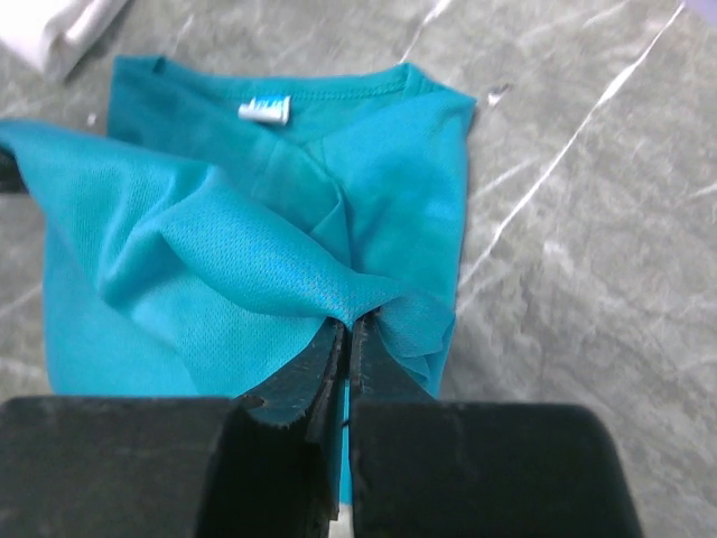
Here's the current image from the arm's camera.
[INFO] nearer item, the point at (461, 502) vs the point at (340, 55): the point at (461, 502)
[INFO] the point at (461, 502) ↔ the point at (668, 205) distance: 23.6 cm
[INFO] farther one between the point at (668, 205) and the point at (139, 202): the point at (668, 205)
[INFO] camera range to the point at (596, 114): 22.1 cm
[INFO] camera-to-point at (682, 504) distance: 20.9 cm
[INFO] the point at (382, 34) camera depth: 24.5 cm
